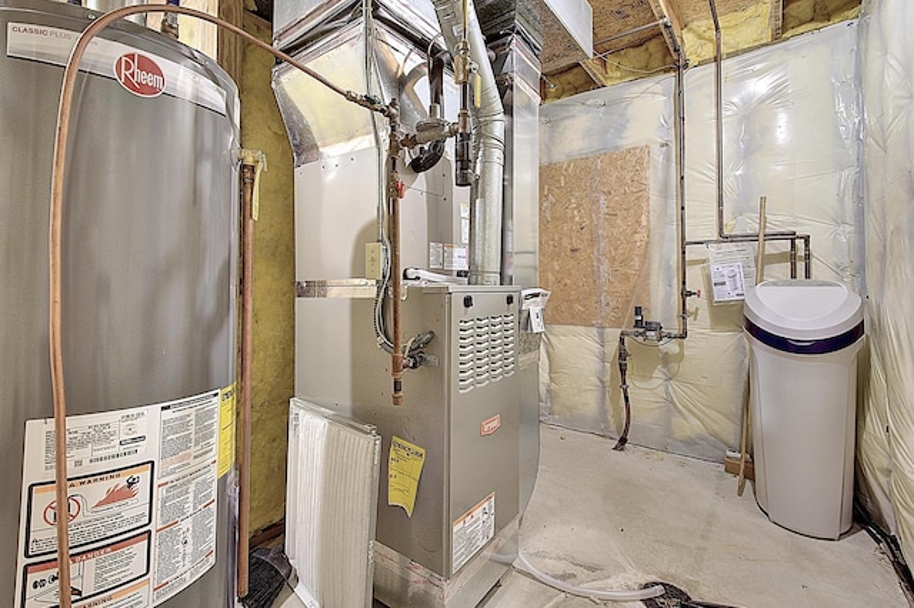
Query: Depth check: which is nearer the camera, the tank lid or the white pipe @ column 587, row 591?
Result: The white pipe
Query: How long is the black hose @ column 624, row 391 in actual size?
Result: About 1.8ft
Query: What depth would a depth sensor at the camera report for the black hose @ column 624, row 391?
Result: About 7.9ft
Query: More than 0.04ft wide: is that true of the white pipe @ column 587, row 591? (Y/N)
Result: Y
